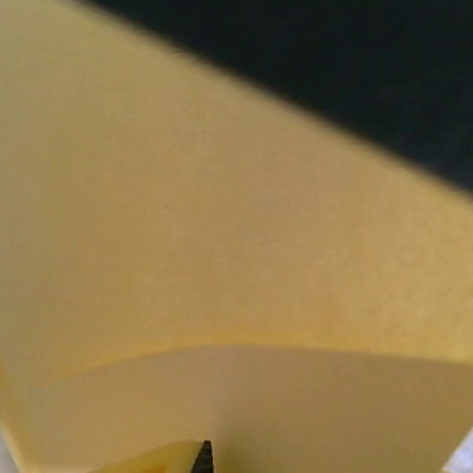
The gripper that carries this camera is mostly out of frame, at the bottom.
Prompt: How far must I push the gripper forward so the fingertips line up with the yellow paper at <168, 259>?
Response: About 0.6 cm

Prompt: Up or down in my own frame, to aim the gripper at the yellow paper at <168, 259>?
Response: Up

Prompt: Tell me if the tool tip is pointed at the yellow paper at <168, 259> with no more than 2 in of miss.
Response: Yes

